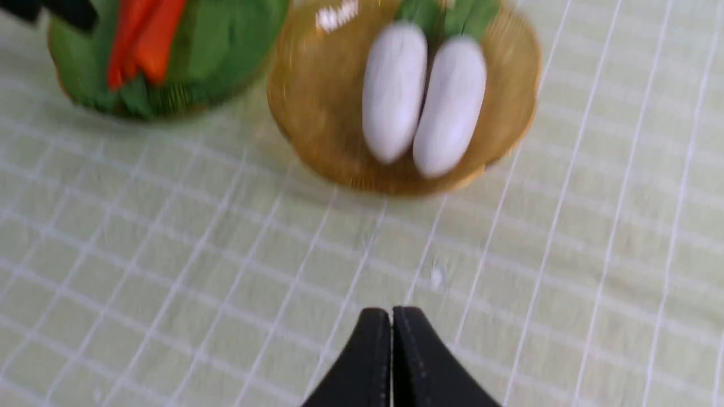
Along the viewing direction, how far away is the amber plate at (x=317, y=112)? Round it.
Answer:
around 48 cm
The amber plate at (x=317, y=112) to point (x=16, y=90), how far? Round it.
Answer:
around 32 cm
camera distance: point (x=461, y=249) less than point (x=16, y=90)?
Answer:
yes
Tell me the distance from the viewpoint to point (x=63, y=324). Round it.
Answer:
around 43 cm
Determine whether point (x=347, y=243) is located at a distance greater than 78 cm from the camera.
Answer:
no
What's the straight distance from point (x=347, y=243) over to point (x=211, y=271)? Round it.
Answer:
around 12 cm
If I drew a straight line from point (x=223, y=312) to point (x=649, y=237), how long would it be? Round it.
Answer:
around 36 cm
